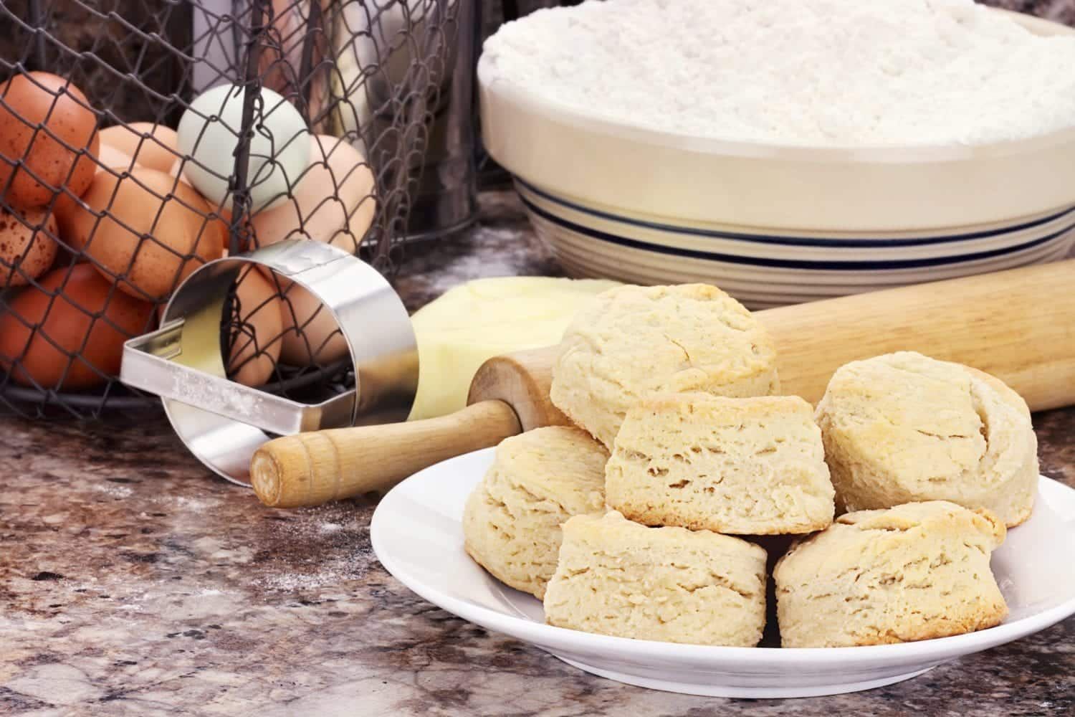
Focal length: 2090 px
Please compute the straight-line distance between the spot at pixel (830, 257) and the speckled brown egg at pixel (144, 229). 0.264 m.
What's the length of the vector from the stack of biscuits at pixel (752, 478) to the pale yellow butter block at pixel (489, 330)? 0.205 m.
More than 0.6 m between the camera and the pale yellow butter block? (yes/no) Yes.
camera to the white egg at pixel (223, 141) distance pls 0.740 m.
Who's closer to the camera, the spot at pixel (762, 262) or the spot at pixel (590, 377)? The spot at pixel (590, 377).
